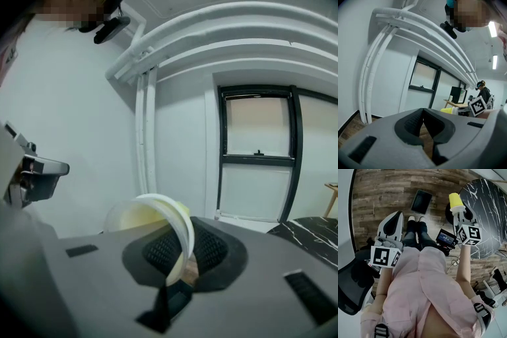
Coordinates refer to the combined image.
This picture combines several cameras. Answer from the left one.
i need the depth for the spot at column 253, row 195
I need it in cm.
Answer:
approximately 93.0 cm
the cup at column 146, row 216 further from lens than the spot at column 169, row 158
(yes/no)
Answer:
no
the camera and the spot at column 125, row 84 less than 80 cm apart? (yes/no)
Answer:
no
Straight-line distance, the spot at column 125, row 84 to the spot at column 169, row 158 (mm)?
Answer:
approximately 1263 mm
